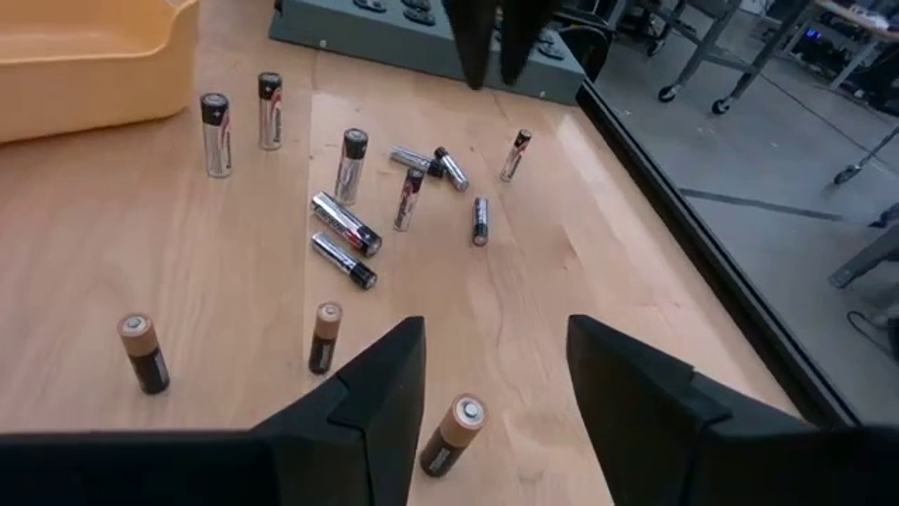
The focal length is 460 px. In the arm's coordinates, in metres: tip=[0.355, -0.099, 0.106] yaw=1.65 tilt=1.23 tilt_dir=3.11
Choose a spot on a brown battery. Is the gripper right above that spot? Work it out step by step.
Brown battery: pixel (453, 432)
Going straight down, the gripper lands at: (395, 505)
Offset right in the image ≈ 0.012 m
Offset up in the image ≈ 0.012 m
Image right, in the arm's axes = (cos(yaw), sin(yaw)) = (cos(1.65), sin(1.65)) = (-0.079, 0.997)
Image up, in the arm's axes = (-sin(yaw), cos(yaw)) = (-0.997, -0.079)
Move = offset right × image right + offset up × image up = 0.012 × (-0.079, 0.997) + 0.012 × (-0.997, -0.079) = (-0.013, 0.011) m
New position = tip + move = (0.355, -0.099) + (-0.013, 0.011) = (0.342, -0.088) m
Distance to move = √((-0.013)² + 0.011²) = 0.017 m
Lined up (within 0.02 m)? 0.017 < 0.02, so yes
